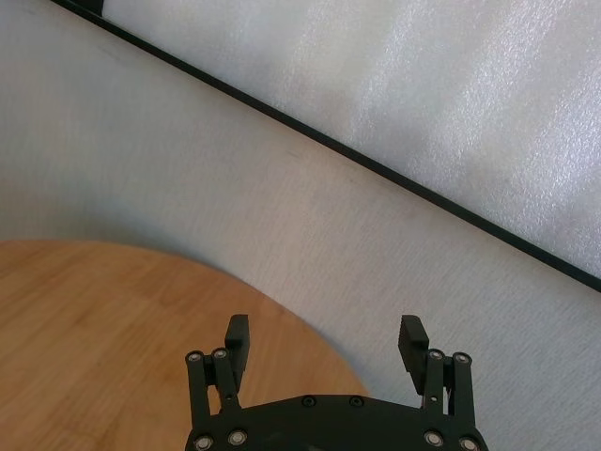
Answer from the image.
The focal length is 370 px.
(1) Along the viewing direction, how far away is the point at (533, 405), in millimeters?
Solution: 445 millimeters
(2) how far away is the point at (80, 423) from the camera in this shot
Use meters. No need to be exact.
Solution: 0.30 meters
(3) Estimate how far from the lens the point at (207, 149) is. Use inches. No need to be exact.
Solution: 21 inches
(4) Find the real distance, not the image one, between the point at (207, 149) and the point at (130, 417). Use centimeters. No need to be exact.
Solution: 34 centimeters
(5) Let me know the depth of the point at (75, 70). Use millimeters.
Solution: 571 millimeters
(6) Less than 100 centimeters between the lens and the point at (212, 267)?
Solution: yep
